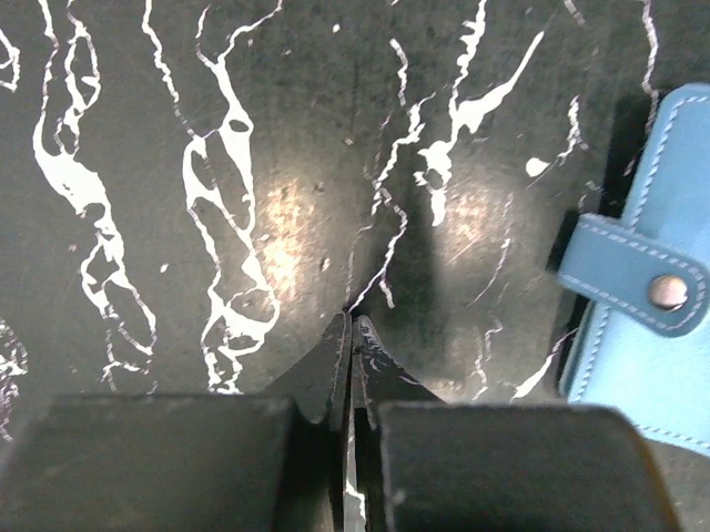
the blue card holder at (x=639, y=357) left or right of hand: right
range to the blue card holder at (x=639, y=357): 13.1 cm
